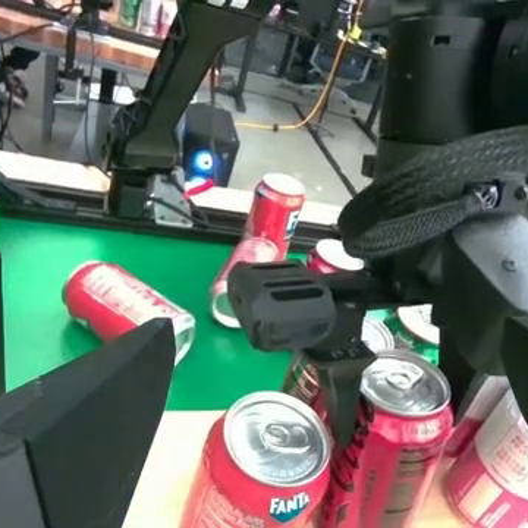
If the Coca-Cola can at pixel x=500, y=483 slides right in the image, does the sideways gap between it and the red can at pixel x=386, y=464 get smaller?
no

Is the gripper's horizontal pixel coordinate smaller or larger than the Coca-Cola can at pixel x=500, y=483's, when x is measured from the right edge of the camera image?
larger

If you stood in front of the camera, facing it, which way, left or right, would you turn your head to look straight at the red can at pixel x=386, y=464?
left

